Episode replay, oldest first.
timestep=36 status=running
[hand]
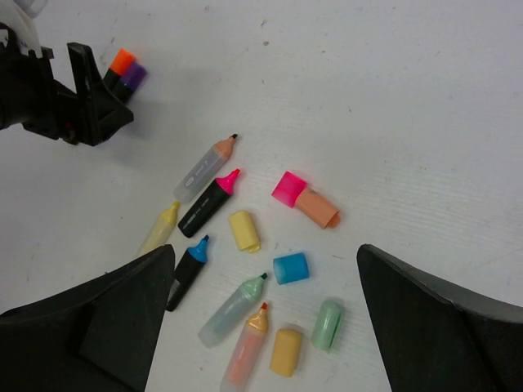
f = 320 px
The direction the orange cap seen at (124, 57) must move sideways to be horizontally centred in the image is right.
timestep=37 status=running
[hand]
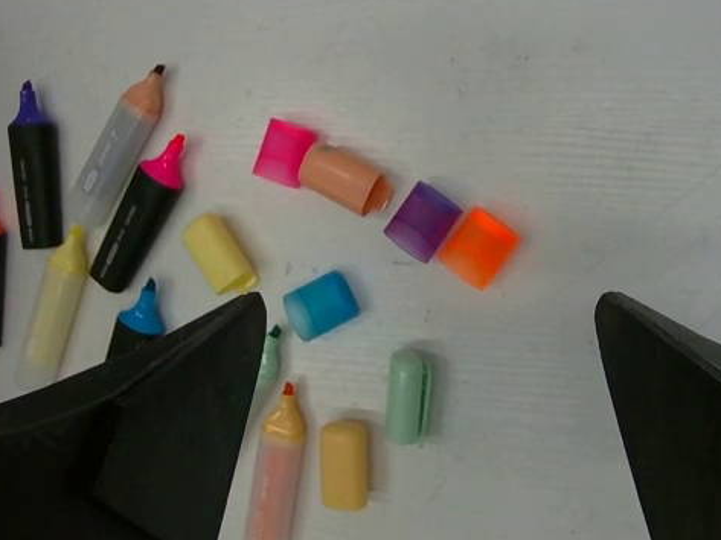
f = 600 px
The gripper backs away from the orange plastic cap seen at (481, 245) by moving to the left.
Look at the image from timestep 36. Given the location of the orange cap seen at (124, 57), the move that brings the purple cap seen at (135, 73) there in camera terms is 1 inch left, 1 inch up and 0 inches forward.
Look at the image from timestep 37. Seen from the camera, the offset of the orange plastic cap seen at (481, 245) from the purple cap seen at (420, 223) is 1 inch right, 0 inches down and 0 inches back.
